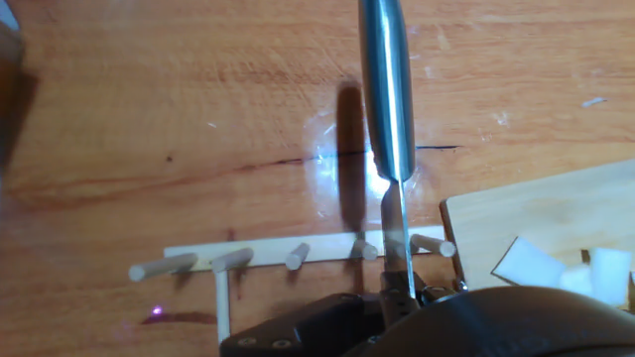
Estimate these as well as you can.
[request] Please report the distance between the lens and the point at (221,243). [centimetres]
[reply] 35 centimetres
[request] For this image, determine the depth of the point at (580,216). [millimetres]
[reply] 336 millimetres
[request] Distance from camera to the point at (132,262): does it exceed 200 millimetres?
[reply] yep
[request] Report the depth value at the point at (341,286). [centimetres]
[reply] 35 centimetres
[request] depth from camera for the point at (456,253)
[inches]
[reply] 13 inches
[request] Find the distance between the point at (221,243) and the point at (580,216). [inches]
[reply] 11 inches
